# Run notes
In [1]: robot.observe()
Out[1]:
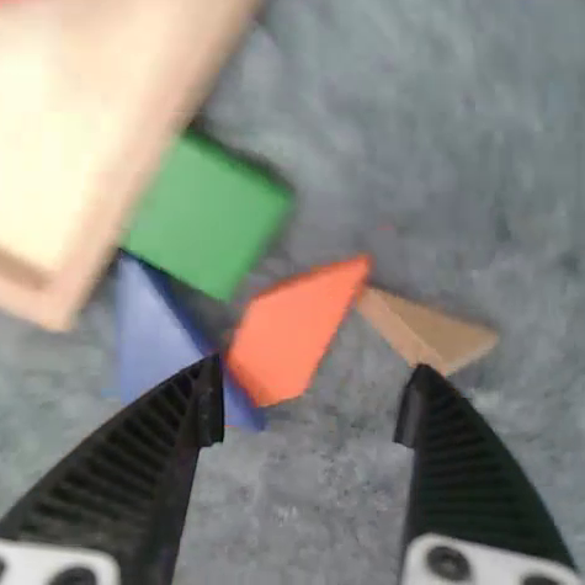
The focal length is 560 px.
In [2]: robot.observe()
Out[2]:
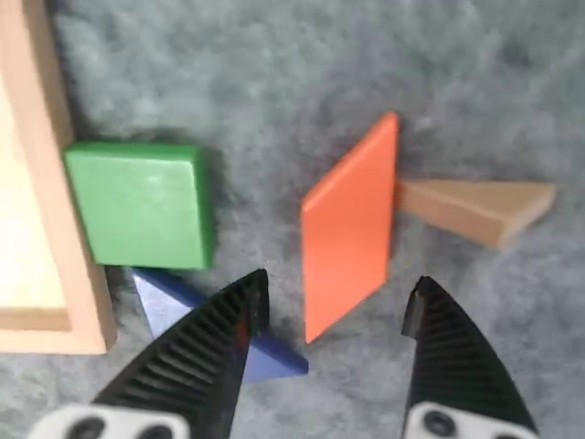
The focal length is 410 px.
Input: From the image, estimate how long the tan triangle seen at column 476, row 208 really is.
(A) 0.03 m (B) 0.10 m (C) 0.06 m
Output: A
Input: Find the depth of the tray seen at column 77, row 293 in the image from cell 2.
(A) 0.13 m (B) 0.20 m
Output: A
